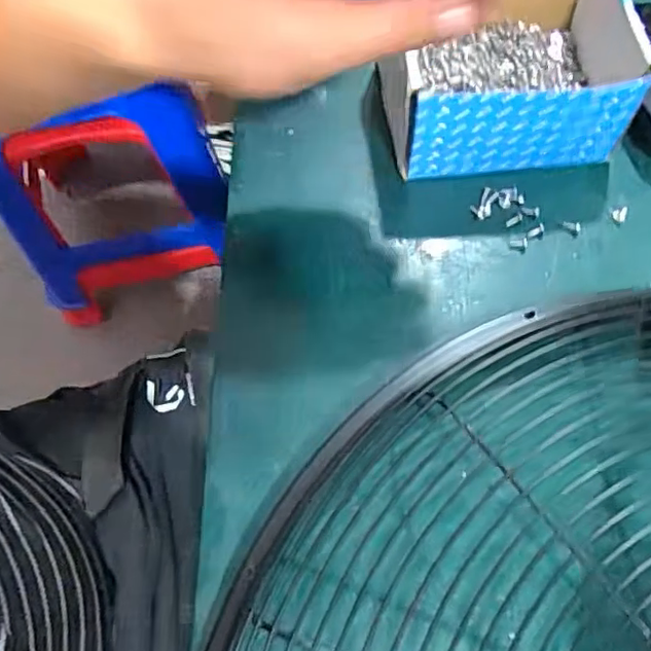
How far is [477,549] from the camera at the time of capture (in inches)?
11.18

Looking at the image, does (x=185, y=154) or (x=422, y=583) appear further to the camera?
(x=185, y=154)

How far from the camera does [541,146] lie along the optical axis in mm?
340

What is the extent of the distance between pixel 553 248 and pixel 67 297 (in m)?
0.883

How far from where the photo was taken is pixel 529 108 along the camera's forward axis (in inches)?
12.08

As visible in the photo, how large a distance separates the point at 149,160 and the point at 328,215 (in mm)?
970

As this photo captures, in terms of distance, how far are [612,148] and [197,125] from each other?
0.662m

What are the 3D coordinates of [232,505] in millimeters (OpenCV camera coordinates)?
(-42, 84, 297)

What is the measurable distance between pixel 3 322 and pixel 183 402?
3.018ft

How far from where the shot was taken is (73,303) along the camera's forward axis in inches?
41.45

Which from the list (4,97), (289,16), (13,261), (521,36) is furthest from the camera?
(13,261)

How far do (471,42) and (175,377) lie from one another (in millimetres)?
317

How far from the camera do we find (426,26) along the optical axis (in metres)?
0.235

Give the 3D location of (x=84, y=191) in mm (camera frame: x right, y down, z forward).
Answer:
(-459, -260, 1240)

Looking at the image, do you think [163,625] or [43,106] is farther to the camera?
[163,625]

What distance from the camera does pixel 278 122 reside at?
0.379 metres

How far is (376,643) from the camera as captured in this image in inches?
10.96

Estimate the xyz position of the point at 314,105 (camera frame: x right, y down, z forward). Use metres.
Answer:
(-0.006, -0.136, 0.381)

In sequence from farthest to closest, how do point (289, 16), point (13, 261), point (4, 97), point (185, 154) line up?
point (13, 261), point (185, 154), point (4, 97), point (289, 16)

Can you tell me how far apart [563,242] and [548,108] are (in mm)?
78

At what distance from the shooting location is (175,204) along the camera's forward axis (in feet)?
4.018

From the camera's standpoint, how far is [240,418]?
313 mm
